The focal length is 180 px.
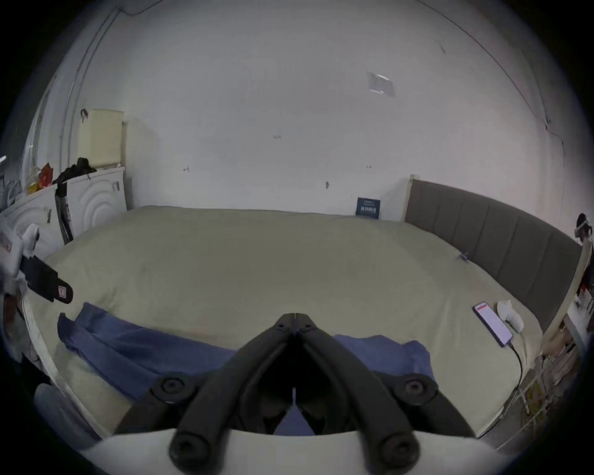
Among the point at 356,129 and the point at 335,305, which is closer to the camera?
the point at 335,305

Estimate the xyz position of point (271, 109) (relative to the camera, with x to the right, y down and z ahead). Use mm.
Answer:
(-159, -795, 895)

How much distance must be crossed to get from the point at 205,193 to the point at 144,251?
0.726 m

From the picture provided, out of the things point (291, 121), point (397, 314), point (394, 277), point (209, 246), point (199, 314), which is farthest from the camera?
point (291, 121)

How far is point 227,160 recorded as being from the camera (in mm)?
1005

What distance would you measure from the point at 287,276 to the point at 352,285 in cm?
16.2

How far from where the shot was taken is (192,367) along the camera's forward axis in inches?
6.08

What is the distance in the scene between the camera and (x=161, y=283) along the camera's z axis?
1.096ft

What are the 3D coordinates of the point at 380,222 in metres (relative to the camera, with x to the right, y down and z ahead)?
(0.518, -0.097, 1.005)

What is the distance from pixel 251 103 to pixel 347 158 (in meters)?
0.712

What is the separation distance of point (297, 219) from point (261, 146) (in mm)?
525

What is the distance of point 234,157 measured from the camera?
3.283 feet

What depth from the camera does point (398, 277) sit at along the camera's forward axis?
0.444 metres

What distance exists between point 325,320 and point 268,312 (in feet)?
0.359

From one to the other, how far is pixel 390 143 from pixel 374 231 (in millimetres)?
667

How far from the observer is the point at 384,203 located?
1.123 meters

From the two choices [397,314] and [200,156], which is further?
[200,156]

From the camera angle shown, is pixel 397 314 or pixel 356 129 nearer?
pixel 397 314

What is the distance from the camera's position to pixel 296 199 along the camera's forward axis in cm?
111.2

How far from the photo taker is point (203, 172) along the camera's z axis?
3.359 feet

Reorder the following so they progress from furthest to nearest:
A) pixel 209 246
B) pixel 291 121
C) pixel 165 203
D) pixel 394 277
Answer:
pixel 165 203
pixel 291 121
pixel 209 246
pixel 394 277

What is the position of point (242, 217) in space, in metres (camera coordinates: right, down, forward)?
(-0.290, -0.109, 0.892)

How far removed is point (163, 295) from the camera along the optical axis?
30.0 centimetres
